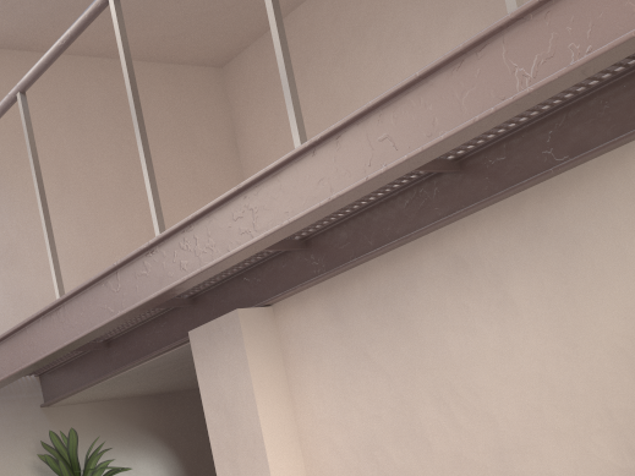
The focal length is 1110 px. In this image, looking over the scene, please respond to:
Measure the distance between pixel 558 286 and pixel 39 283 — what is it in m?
3.94

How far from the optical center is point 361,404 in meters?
4.37

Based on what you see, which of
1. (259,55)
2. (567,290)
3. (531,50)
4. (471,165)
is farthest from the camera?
(259,55)

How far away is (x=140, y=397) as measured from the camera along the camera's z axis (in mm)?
6915

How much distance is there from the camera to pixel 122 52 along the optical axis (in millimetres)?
4326

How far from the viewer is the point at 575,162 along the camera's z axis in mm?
3568

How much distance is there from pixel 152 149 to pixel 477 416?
4.20 metres

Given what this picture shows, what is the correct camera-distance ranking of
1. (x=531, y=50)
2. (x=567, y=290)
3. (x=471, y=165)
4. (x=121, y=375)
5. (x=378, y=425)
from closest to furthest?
(x=531, y=50), (x=567, y=290), (x=471, y=165), (x=378, y=425), (x=121, y=375)

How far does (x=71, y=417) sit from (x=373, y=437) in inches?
112

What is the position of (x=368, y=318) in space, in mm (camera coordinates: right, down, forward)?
(199, 313, 4343)

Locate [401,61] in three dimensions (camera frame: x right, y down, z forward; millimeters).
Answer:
(478, -982, 6808)

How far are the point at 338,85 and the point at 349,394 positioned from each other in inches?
126

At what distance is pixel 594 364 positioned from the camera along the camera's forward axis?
140 inches

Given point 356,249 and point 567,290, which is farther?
point 356,249

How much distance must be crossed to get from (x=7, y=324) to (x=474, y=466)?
355cm

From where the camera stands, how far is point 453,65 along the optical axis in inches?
120

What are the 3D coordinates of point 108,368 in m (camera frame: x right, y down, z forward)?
(-1.12, 0.69, 5.89)

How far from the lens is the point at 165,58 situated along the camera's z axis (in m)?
7.80

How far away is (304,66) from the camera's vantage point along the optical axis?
748cm

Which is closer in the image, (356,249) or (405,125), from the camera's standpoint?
(405,125)

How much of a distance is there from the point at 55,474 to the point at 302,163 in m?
3.61

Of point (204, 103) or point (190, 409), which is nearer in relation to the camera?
point (190, 409)

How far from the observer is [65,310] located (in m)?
4.77
